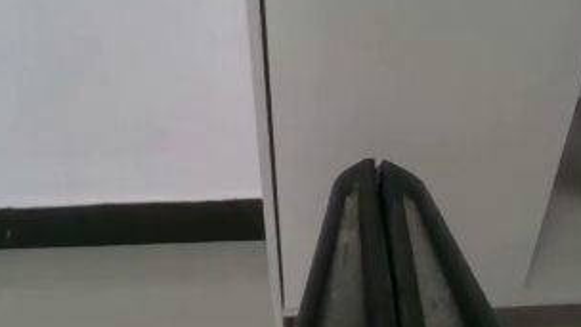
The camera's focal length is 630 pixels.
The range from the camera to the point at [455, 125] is 18.3in.
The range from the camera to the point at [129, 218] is 33.3in.
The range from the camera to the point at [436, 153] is 18.9in.
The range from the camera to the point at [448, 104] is 17.9in.
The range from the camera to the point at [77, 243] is 34.0in.
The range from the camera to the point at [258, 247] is 33.5in.
